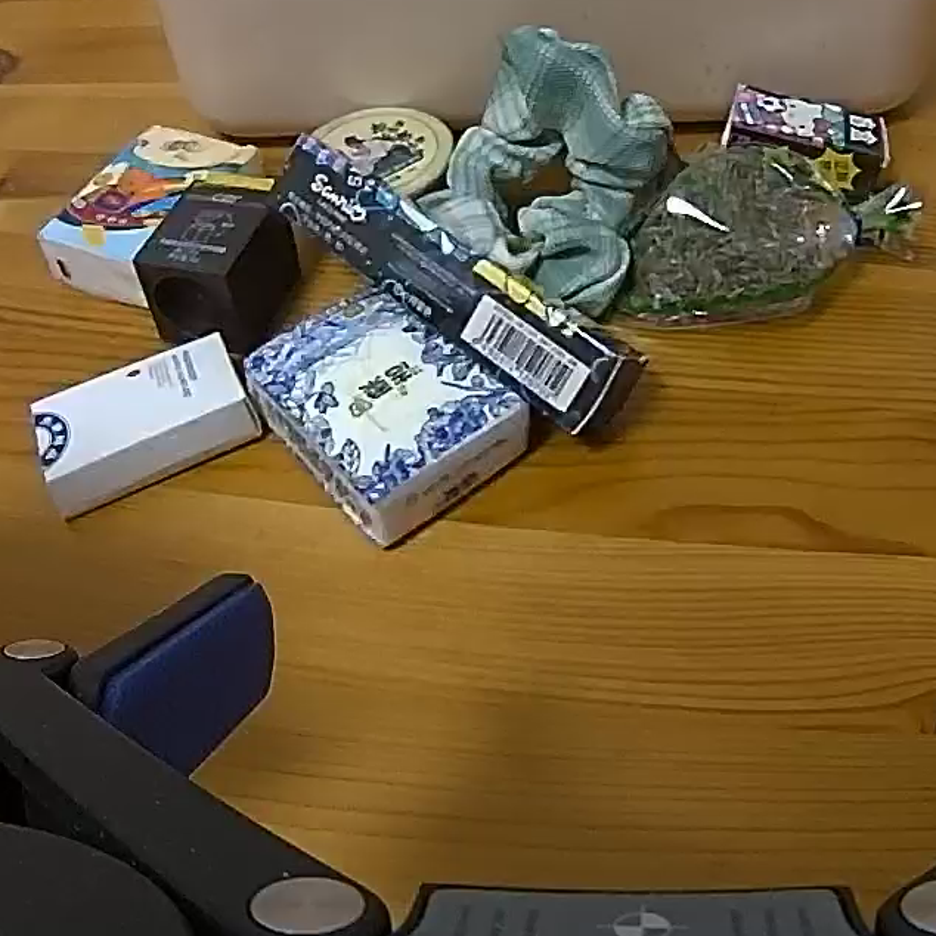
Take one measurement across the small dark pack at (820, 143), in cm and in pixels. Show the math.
Actual size: about 5.4 cm
Edge pixels: (728, 116), (888, 163)
Size in pixels = sqrt((888 - 728)^2 + (163 - 116)^2) = 167 px
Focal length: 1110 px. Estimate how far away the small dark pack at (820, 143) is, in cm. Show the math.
Depth = focal length * actual size / size in pixels = 1110 * 5.4 / 167 = 35.9 cm
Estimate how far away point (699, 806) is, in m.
0.22
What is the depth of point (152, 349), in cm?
31.0
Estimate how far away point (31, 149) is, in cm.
38.6
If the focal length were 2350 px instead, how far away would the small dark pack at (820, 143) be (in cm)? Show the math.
Depth = focal length * actual size / size in pixels = 2350 * 5.4 / 167 = 76.0 cm
